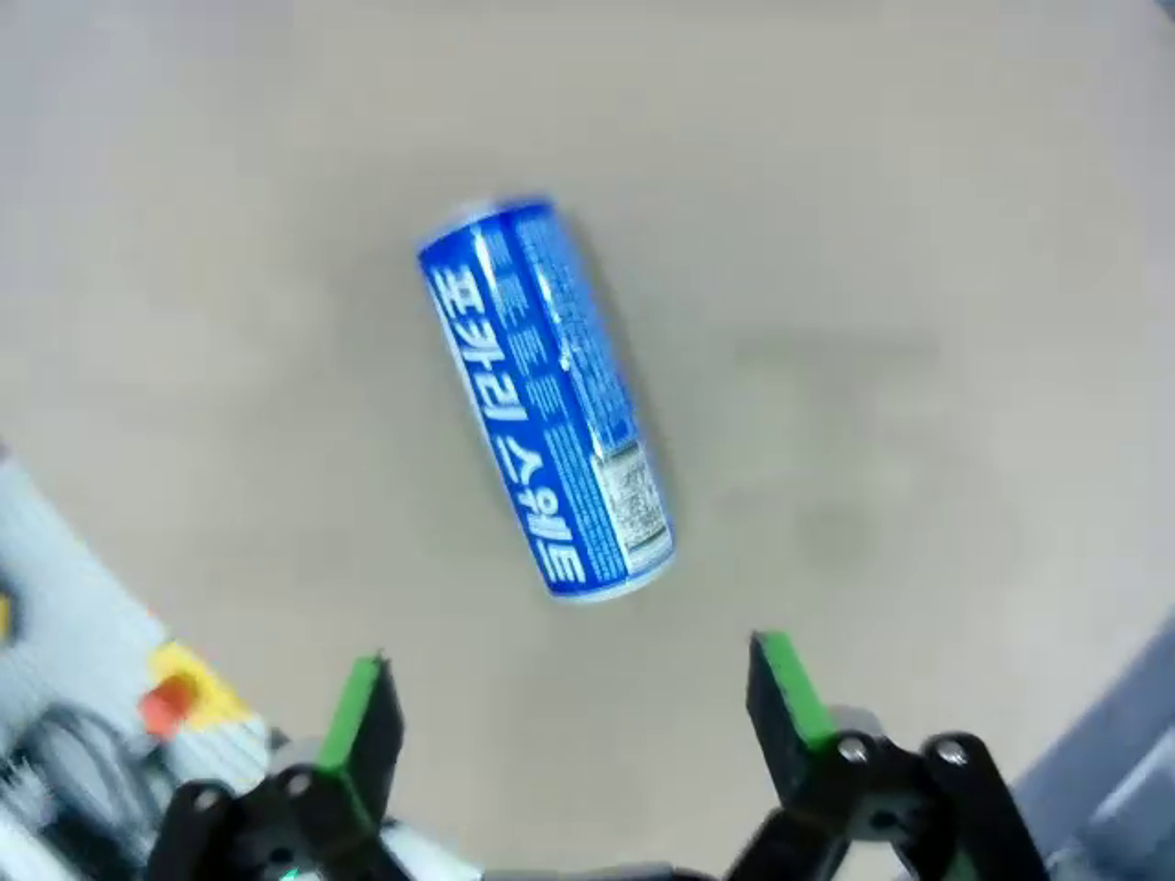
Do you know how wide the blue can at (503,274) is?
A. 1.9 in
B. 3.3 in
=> A.
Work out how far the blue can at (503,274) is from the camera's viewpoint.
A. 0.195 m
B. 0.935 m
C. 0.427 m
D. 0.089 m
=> A.
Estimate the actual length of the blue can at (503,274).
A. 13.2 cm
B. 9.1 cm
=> A.
